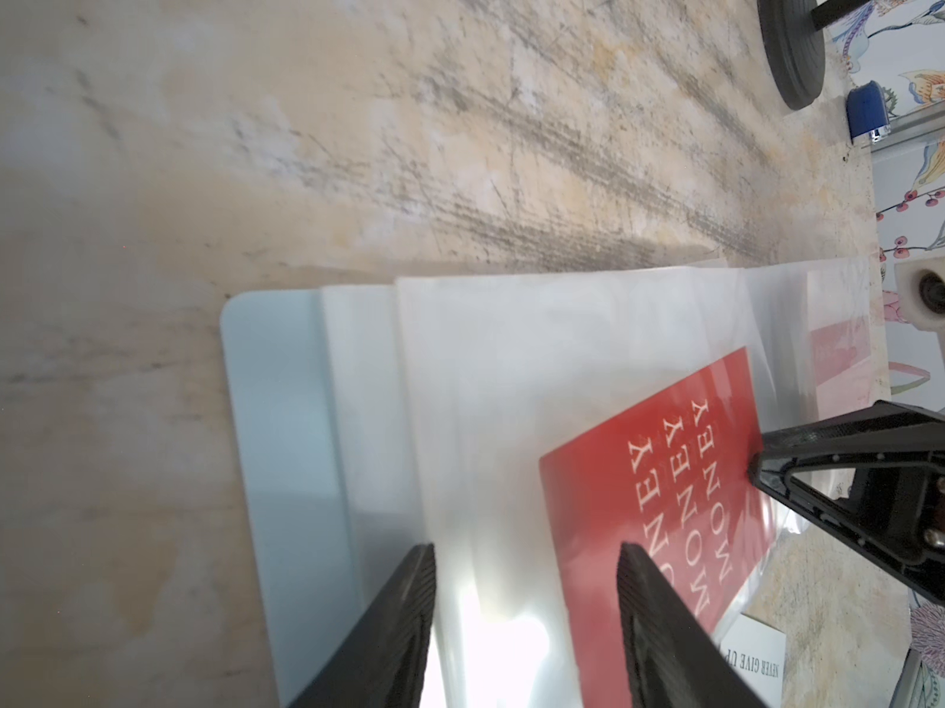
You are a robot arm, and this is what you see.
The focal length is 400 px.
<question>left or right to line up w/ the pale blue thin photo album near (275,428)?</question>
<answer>left</answer>
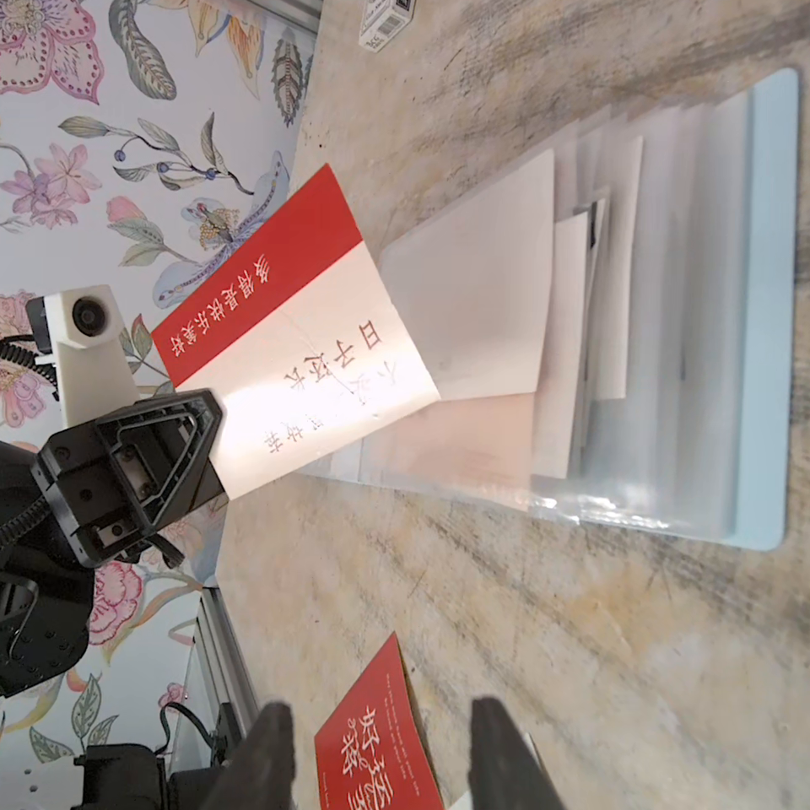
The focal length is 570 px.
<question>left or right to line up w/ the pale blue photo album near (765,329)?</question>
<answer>right</answer>
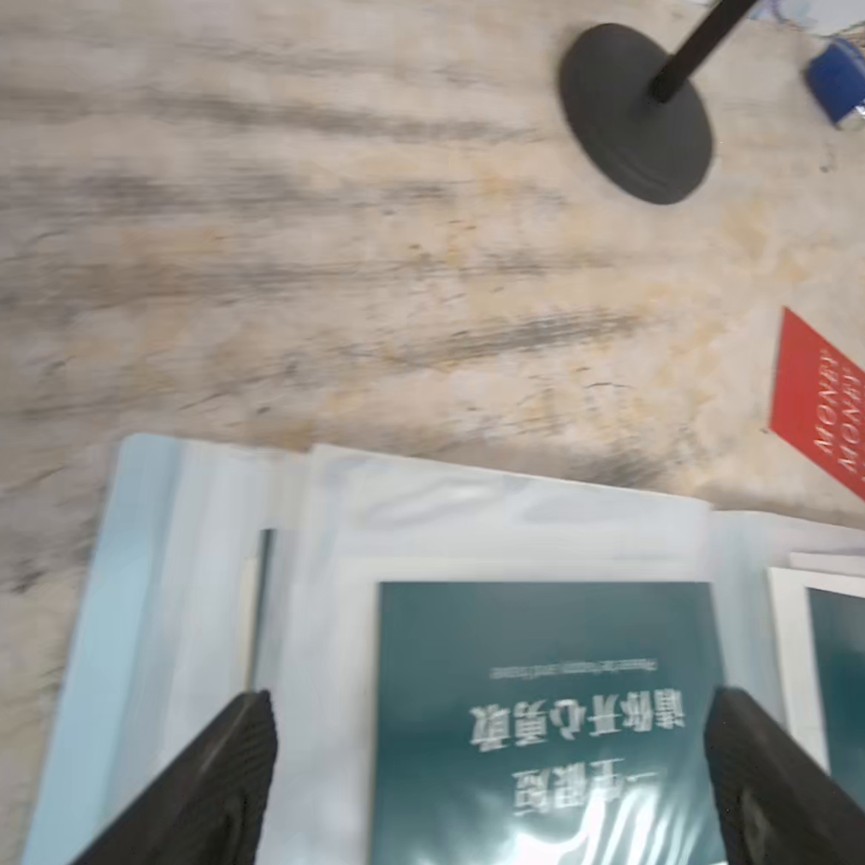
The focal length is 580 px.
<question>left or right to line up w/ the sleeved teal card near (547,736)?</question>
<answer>right</answer>
